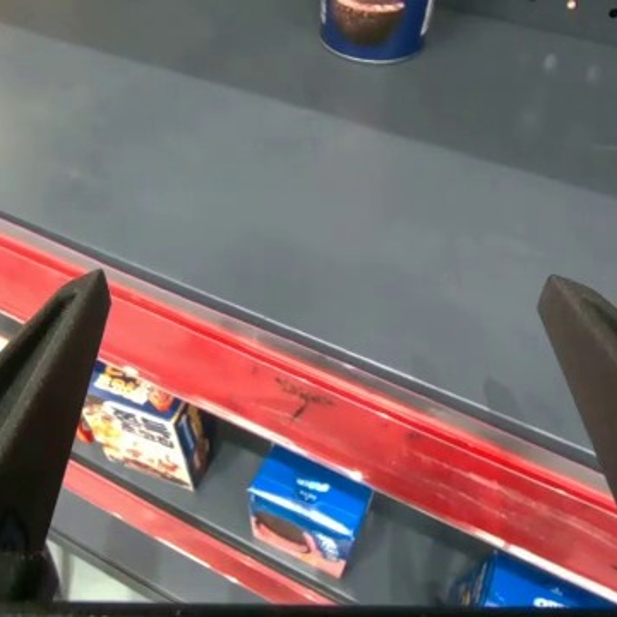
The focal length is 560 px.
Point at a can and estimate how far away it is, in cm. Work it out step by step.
Location: (372, 28)
Endpoints: (321, 31), (425, 31)
Size in the image = 425 - 321 = 104 px
Physical size: about 6.7 cm
Depth = focal length * physical size / size in the image = 560 * 6.7 / 104 = 36.1 cm
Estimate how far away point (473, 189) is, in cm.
29.0
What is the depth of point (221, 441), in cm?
56.6
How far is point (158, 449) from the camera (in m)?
0.495
